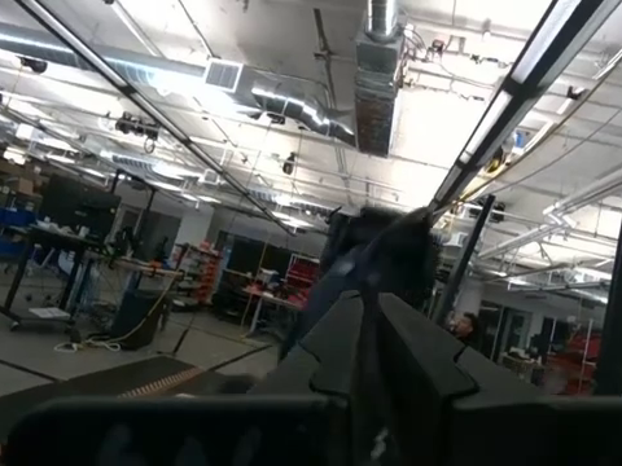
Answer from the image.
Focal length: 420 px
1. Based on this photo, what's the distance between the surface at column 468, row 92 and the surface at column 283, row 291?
3.48 meters
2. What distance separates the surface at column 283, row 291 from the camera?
5.70 meters
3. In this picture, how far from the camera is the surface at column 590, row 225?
4.35 meters
